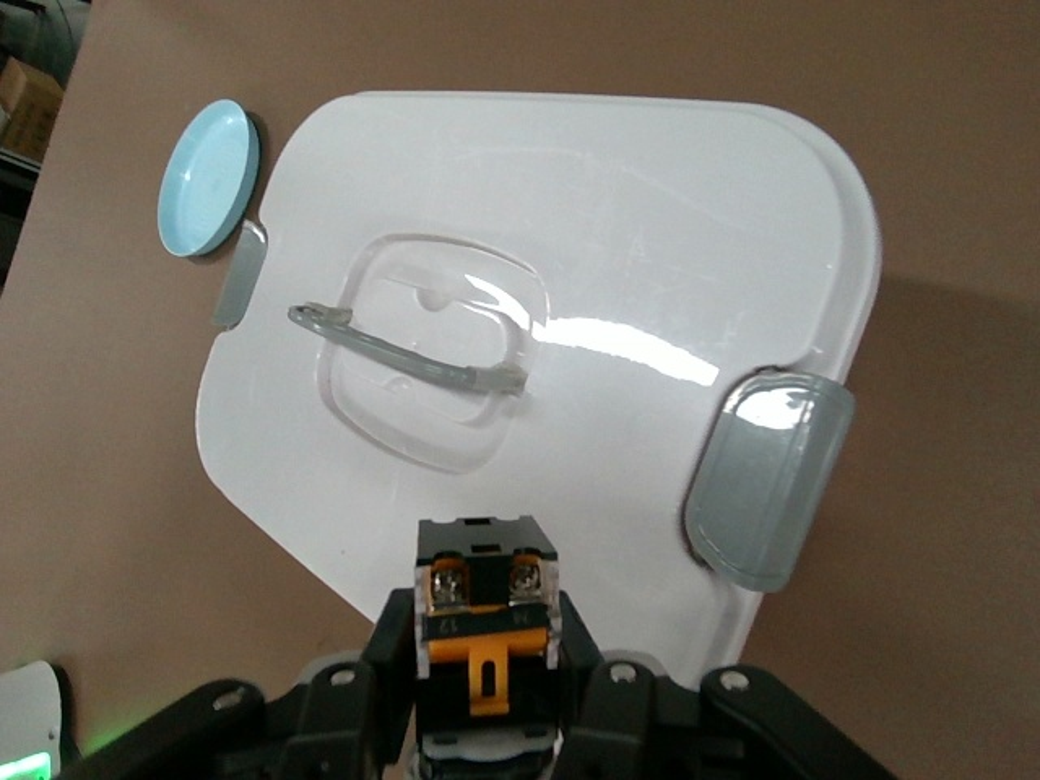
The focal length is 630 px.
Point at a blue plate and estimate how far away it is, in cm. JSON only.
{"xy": [215, 161], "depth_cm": 71.3}
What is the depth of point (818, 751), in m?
0.09
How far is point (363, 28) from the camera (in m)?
0.61
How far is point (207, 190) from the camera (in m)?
0.72
